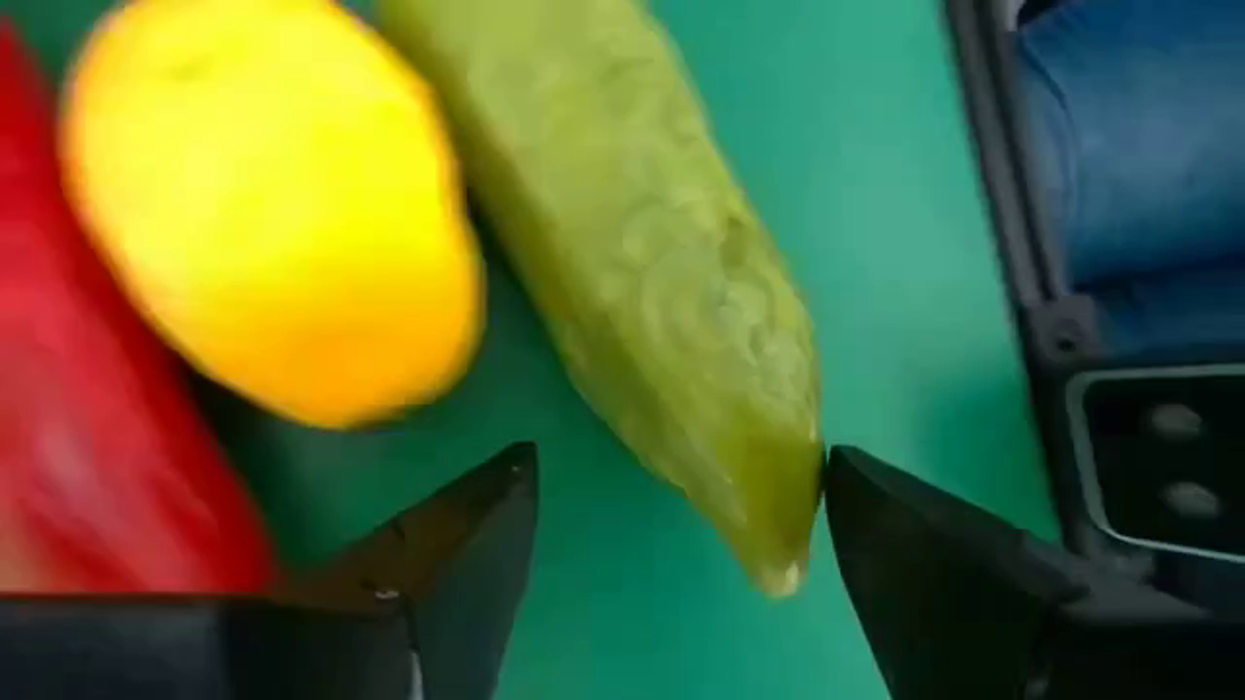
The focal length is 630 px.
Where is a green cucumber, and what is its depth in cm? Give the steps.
Position in the image: (633, 236)
Opposite edges: (544, 318), (749, 206)
Span in the image = sqrt((749 - 544)^2 + (318 - 206)^2) = 234 px
True span ≈ 3.8 cm
Distance from the camera = focal length * true span / span in the image = 630 * 3.8 / 234 = 10.2 cm
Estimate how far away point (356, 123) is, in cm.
7.8
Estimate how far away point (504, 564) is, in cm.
8.5
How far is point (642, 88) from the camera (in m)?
0.10
